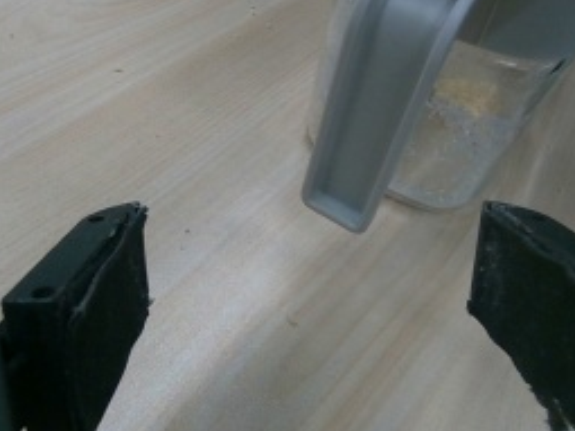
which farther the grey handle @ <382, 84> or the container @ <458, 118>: The container
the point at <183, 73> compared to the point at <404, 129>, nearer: The point at <404, 129>
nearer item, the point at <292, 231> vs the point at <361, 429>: The point at <361, 429>
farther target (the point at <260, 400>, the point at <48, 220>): The point at <48, 220>
